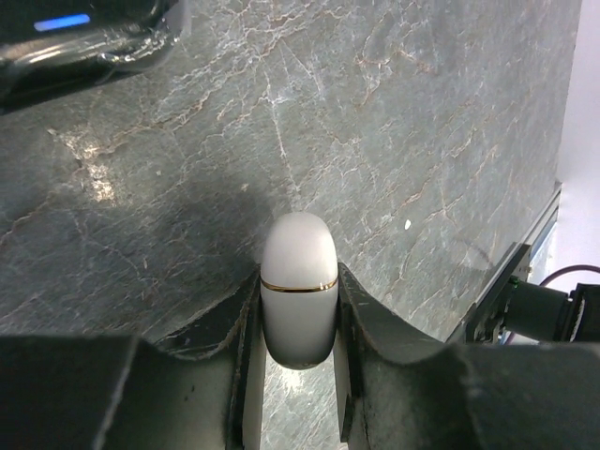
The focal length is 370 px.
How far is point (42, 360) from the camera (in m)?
0.033
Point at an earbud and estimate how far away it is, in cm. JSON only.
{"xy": [298, 269], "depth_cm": 10.1}
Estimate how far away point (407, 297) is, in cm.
26.1
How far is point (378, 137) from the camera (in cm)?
19.6
